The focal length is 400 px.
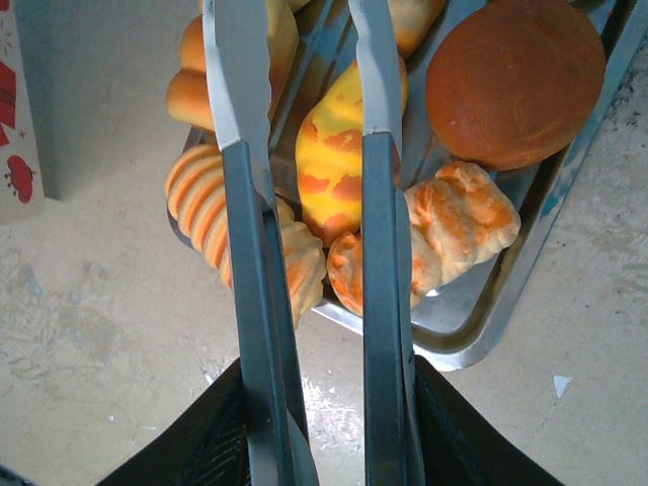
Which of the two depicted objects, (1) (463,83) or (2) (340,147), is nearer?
(1) (463,83)

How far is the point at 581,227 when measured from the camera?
237 mm

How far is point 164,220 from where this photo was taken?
1.072 ft

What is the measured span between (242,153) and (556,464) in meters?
0.270

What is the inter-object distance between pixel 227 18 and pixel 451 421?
105 mm

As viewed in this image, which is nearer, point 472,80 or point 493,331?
point 472,80

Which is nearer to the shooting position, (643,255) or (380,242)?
(380,242)

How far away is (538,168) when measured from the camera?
0.244 metres

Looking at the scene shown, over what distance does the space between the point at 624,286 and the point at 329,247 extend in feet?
0.577

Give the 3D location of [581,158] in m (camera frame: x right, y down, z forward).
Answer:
(0.152, -0.049, 0.232)

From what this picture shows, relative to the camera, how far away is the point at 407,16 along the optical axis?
237mm

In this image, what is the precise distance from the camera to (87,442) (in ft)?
1.152

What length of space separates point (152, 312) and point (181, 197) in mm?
118

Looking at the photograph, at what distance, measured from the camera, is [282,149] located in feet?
0.968

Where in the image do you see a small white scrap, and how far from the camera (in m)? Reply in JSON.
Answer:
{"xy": [560, 385], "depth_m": 0.240}

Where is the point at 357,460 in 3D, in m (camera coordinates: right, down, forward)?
(0.024, 0.155, 0.278)

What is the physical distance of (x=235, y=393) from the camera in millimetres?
75

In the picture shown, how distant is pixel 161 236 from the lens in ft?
1.075
